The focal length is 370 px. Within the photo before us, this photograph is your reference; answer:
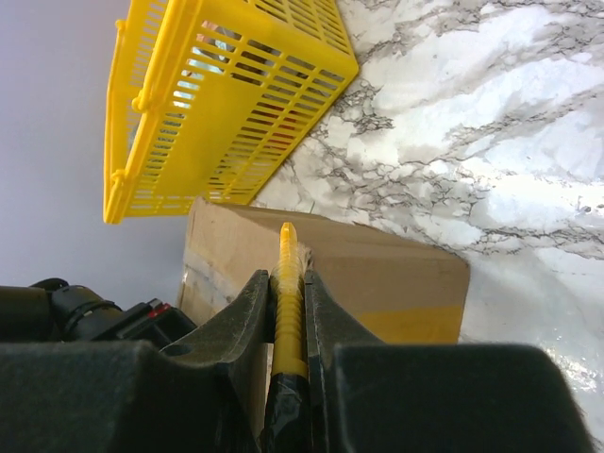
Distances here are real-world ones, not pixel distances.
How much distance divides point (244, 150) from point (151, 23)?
30.2 cm

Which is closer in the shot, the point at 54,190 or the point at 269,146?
the point at 269,146

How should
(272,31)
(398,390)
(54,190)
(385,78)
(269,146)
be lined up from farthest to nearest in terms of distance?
(54,190) > (269,146) > (385,78) > (272,31) > (398,390)

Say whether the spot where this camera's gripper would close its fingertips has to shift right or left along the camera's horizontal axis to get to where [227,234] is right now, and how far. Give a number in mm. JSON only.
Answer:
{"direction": "left", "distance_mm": 57}

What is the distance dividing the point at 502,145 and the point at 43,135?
2.632 feet

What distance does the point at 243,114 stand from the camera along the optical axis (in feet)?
1.551

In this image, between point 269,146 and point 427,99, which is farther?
point 269,146

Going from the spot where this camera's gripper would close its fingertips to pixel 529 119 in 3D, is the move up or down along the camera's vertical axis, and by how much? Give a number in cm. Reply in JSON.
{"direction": "up", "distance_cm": 10.8}

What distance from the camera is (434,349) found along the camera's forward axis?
0.116 ft

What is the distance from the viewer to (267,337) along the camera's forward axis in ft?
0.371

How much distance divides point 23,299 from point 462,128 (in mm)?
422

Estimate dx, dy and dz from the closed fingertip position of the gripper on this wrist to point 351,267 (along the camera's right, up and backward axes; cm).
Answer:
(3.7, -0.6, -9.4)

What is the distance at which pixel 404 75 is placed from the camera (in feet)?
1.355

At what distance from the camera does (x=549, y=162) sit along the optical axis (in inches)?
11.16

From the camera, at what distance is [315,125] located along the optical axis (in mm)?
548

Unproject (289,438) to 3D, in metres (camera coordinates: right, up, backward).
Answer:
(-0.003, -0.044, -0.078)

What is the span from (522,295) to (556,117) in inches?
5.56

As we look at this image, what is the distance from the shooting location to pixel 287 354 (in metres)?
0.096

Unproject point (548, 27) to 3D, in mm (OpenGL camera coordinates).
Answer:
(195, 160, -292)

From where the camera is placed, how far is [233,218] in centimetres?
29.5

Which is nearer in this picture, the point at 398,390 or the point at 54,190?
the point at 398,390

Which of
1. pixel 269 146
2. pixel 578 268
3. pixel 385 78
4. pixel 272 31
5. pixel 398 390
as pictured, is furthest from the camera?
pixel 269 146

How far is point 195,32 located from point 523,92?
0.294 m

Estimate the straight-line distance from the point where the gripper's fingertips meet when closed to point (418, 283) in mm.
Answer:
170

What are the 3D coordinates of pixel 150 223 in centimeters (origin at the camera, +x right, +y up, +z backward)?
(-37.0, 1.3, -88.8)

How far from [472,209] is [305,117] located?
0.274m

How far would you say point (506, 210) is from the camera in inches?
12.16
